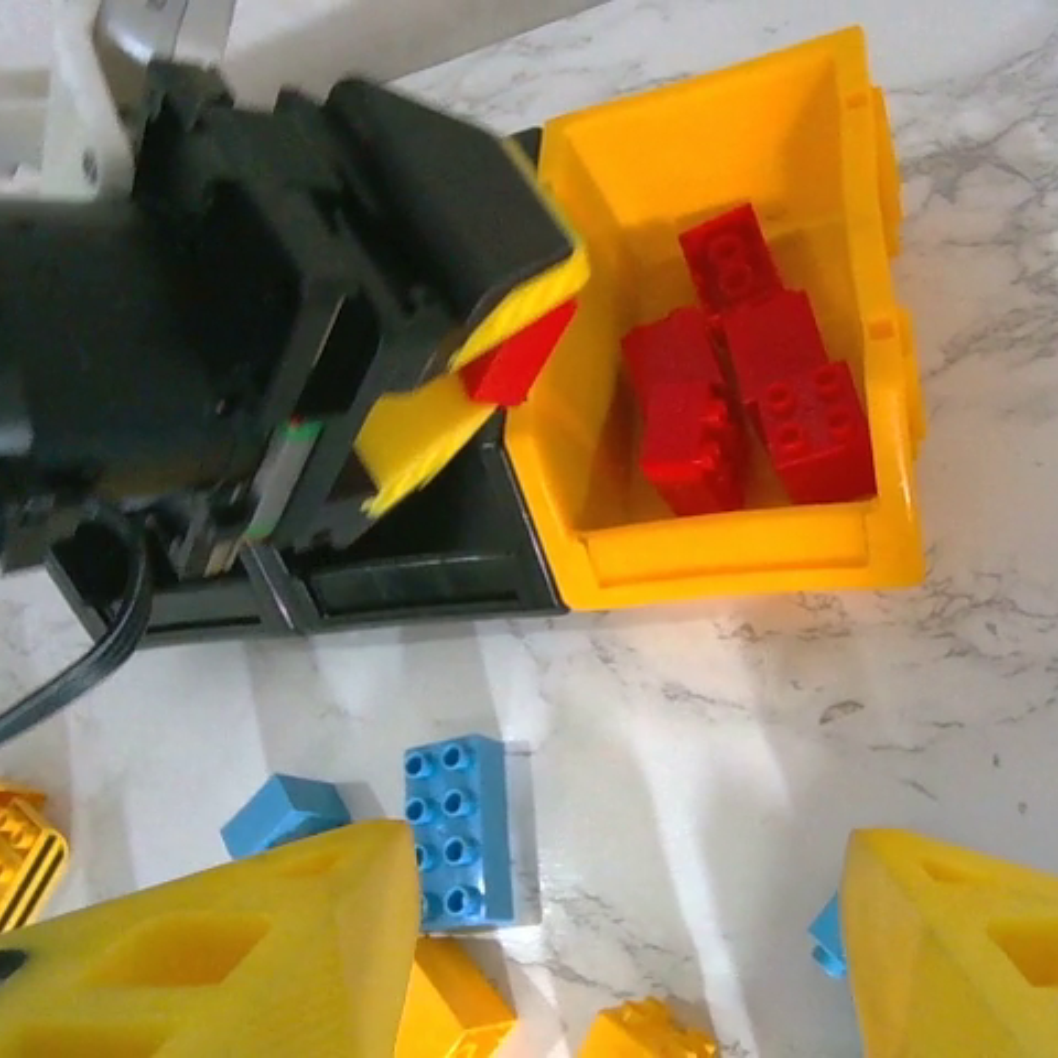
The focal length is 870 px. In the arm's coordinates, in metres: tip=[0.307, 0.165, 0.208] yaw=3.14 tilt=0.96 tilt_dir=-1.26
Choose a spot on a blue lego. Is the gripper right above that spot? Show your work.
Blue lego: pixel (457, 827)
Going straight down, the gripper lands at: (900, 930)
Offset right in the picture ≈ -0.142 m
Offset up in the picture ≈ 0.034 m
Picture right, in the arm's axes = (cos(yaw), sin(yaw)) = (cos(3.14), sin(3.14)) = (-1.000, 0.002)
Picture up, in the arm's axes = (-sin(yaw), cos(yaw)) = (-0.002, -1.000)
Move = offset right * picture right + offset up * picture up = -0.142 * (-1.000, 0.002) + 0.034 * (-0.002, -1.000) = (0.142, -0.034) m
New position = tip + move = (0.307, 0.165) + (0.142, -0.034) = (0.449, 0.131) m
Distance to move = sqrt(0.142^2 + (-0.034)^2) = 0.146 m
Lined up (within 0.02 m)? 0.146 >= 0.02, so no
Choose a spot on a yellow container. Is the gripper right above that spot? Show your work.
Yellow container: pixel (737, 563)
Going straight down, the gripper lands at: (900, 930)
Offset right in the picture ≈ -0.030 m
Offset up in the picture ≈ 0.106 m
Picture right, in the arm's axes = (cos(yaw), sin(yaw)) = (cos(3.14), sin(3.14)) = (-1.000, 0.002)
Picture up, in the arm's axes = (-sin(yaw), cos(yaw)) = (-0.002, -1.000)
Move = offset right * picture right + offset up * picture up = -0.030 * (-1.000, 0.002) + 0.106 * (-0.002, -1.000) = (0.030, -0.106) m
New position = tip + move = (0.307, 0.165) + (0.030, -0.106) = (0.337, 0.059) m
Distance to move = sqrt(0.030^2 + (-0.106)^2) = 0.110 m
Lined up (within 0.02 m)? 0.110 >= 0.02, so no
